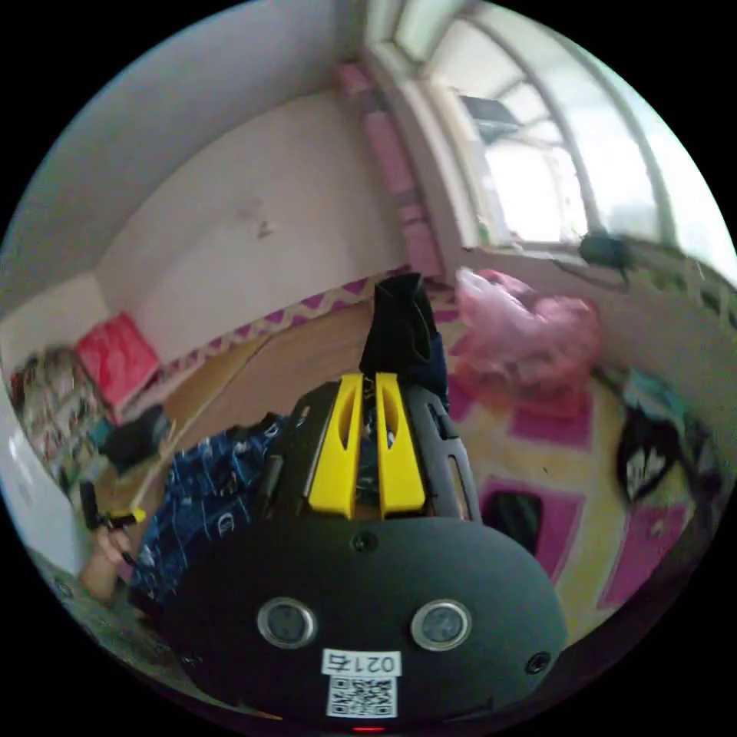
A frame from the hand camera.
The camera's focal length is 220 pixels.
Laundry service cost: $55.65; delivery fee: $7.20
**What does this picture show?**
A fisheye view of a room with a black and yellow gripper in front, dark clothing, a pinkish plastic bag on a patterned floor, and bright windows.

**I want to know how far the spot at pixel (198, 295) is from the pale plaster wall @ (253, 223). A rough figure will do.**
Approx. 117 cm.

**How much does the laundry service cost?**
The laundry service costs $55.65.

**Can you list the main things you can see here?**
Yellow-jawed gripper, plastic bag, clothes, patterned floor, windows, a hand

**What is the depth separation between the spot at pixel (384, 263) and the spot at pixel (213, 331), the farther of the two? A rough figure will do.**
Approx. 33 cm.

